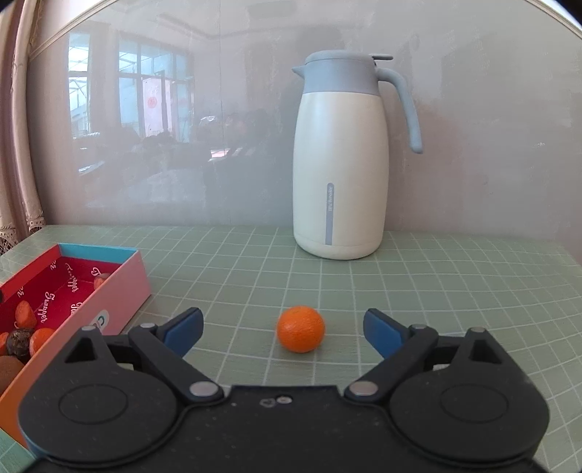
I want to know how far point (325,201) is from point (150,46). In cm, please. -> Roughly 45.4 centimeters.
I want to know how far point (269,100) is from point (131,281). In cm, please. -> Roughly 33.6 centimeters.
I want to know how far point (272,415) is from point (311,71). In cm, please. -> Roughly 33.7 centimeters.
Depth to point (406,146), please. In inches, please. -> The camera is 15.1 inches from point (406,146).
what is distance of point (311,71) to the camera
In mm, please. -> Looks like 276 millimeters.
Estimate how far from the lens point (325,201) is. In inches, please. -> 12.4 inches or so.
